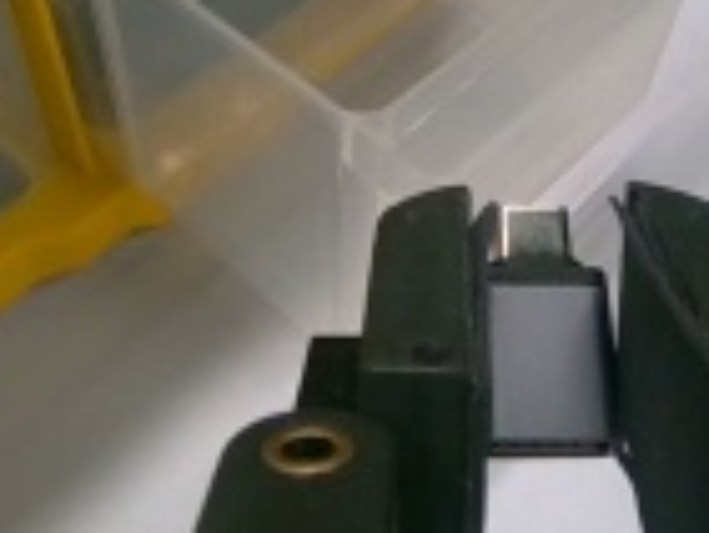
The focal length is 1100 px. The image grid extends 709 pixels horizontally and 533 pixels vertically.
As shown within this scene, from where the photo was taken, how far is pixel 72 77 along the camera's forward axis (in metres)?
0.241

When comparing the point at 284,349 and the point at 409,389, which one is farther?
the point at 284,349

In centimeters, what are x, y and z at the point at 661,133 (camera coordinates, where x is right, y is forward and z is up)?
(8.7, 30.2, 3.8)

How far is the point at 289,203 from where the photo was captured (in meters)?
0.201

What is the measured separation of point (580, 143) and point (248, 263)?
0.330 ft

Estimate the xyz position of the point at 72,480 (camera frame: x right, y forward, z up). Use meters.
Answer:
(-0.060, 0.243, -0.046)

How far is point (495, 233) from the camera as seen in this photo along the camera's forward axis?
9.9 centimetres

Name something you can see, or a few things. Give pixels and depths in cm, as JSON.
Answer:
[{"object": "drawer", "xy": [424, 12], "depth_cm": 30.4}]

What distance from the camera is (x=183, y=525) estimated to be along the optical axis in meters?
0.237

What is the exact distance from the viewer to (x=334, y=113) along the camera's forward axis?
0.547ft

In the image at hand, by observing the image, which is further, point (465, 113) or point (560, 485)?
point (560, 485)

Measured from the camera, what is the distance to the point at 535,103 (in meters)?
0.182

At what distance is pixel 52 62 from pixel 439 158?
0.325 feet

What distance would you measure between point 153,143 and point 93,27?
0.027 metres

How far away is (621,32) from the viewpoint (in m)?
0.192

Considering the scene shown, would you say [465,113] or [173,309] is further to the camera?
[173,309]

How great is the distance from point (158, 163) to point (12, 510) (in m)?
0.080

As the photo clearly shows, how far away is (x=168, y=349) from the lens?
26.1 cm
